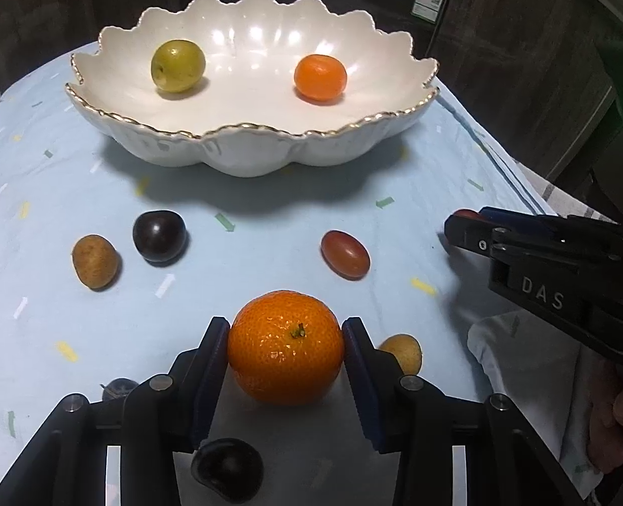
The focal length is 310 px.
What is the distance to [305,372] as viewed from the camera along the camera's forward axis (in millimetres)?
98

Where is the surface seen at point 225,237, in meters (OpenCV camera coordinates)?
(-0.047, -0.008, 0.164)

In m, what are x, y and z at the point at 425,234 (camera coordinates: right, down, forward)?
(0.073, -0.011, 0.188)

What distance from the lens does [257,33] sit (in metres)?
0.269

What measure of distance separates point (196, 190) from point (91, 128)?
0.430ft

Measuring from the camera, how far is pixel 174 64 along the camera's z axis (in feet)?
0.626

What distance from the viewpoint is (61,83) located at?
22.8 centimetres

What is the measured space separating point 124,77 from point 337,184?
0.663 ft

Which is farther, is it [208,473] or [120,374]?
[120,374]

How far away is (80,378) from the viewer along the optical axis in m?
0.108

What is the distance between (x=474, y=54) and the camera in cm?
38.3

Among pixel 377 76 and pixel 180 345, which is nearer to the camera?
pixel 180 345

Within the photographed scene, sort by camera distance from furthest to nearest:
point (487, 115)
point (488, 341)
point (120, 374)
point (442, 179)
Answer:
1. point (487, 115)
2. point (442, 179)
3. point (488, 341)
4. point (120, 374)

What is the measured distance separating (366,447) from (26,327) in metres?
0.186

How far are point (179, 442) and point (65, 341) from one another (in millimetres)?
107

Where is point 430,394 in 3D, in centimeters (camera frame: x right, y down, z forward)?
(3.2, 3.7, 7.1)

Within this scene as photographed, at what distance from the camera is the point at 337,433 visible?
12.0 cm

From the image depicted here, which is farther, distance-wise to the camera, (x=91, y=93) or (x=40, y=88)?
(x=40, y=88)

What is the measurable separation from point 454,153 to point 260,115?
167 millimetres

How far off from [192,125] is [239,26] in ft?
0.537

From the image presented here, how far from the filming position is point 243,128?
0.111 m

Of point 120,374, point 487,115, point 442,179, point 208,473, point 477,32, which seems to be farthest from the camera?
point 487,115

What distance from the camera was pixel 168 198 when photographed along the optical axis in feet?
0.565
